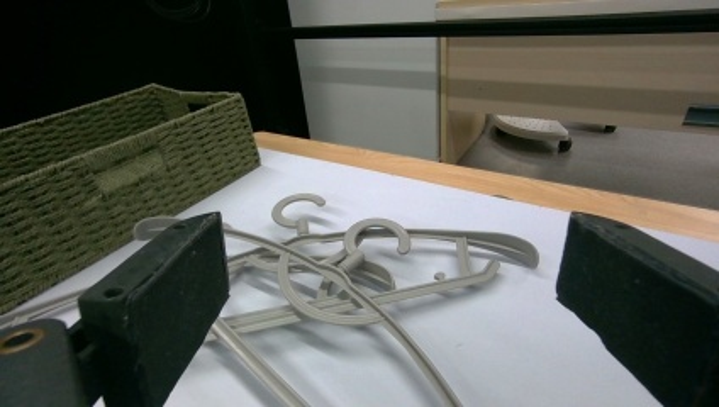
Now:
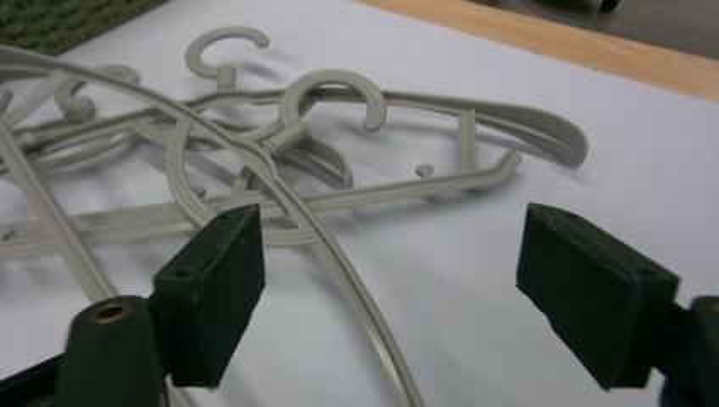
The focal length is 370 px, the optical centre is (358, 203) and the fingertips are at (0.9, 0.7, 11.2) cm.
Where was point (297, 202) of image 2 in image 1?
[366, 298]
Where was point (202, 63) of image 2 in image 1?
[285, 218]
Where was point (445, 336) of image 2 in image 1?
[469, 378]
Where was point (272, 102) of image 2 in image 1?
[336, 240]
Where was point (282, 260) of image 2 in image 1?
[354, 339]
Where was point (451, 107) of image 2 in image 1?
[451, 236]
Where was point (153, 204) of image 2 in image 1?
[262, 309]
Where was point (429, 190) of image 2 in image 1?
[444, 287]
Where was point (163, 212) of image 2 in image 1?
[272, 313]
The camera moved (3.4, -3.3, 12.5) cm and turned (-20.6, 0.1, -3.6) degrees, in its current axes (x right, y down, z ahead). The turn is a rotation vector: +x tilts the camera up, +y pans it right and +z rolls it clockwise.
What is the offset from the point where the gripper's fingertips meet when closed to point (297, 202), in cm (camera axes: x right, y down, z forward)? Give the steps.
Same point in image 1: (366, 298)
Lens distortion: small
With the camera's turn undone = (366, 298) rotated by (20.6, -0.1, 3.6) degrees = (363, 163)
Disparity in x = 363 - 297 = 66 px
Pixels from centre = 363 - 358 = 5 px
Depth = (focal length * move right - pixels from centre * move ahead) / disparity = (370 * 3.4 - 5 * 12.5) / 66 = (1258 - 62.5) / 66 = 1195.5 / 66 = 18.1 cm
Right of the camera = (x - centre x) * depth / focal length = (297 - 358) * 18.1 / 370 = -3.0 cm
Down from the camera = (y - centre y) * depth / focal length = (202 - 203) * 18.1 / 370 = 0.0 cm
From the fingertips = (right, down, depth) - fingertips = (-3.0, 0.0, 18.1) - (0.9, 0.7, 11.2) = (-3.9, -0.7, 6.9) cm
Between the fingers? no
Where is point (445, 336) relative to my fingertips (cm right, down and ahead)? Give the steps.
Same point in image 1: (469, 378)
Lens distortion: small
With the camera's turn undone = (469, 378) rotated by (20.6, -0.1, 3.6) degrees = (452, 239)
Disparity in y = 239 - 336 = -97 px
Pixels from centre = 239 - 203 = 36 px
Depth = (focal length * move down - pixels from centre * move ahead) / disparity = (370 * (-3.3) - 36 * 12.5) / (-97) = (-1221 - 450) / (-97) = -1671 / (-97) = 17.2 cm
Right of the camera = (x - centre x) * depth / focal length = (445 - 358) * 17.2 / 370 = 4.0 cm
Down from the camera = (y - centre y) * depth / focal length = (336 - 203) * 17.2 / 370 = 6.2 cm
From the fingertips = (right, down, depth) - fingertips = (4.0, 6.2, 17.2) - (0.9, 0.7, 11.2) = (3.1, 5.5, 6.0) cm
Between the fingers? no
